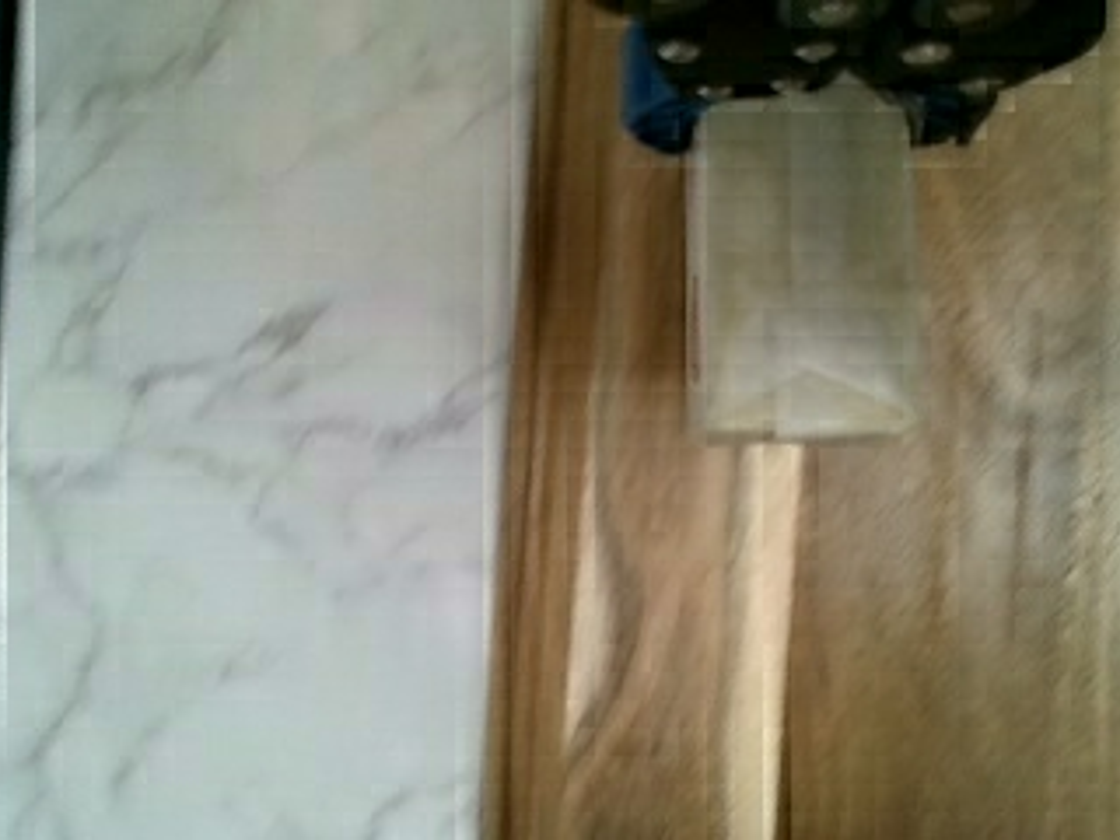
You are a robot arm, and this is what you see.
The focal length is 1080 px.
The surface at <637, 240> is 0.015 m above the countertop.
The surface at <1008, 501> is 0.015 m above the countertop.
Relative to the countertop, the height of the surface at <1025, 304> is 0.017 m.
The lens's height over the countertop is 0.338 m.
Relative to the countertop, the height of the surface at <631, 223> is 0.015 m.
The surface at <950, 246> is 0.017 m above the countertop.
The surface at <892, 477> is 0.016 m above the countertop.
